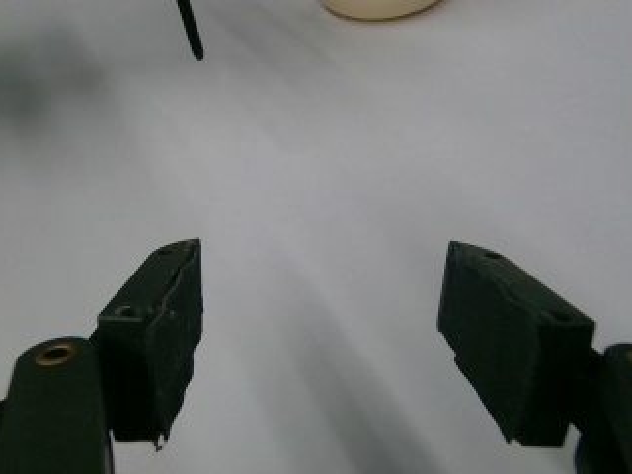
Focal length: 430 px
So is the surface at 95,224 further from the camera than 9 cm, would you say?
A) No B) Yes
B) Yes
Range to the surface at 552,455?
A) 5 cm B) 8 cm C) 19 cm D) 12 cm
D) 12 cm
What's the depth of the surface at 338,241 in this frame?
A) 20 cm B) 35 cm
A) 20 cm
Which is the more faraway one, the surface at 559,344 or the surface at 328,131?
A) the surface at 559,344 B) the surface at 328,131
B) the surface at 328,131
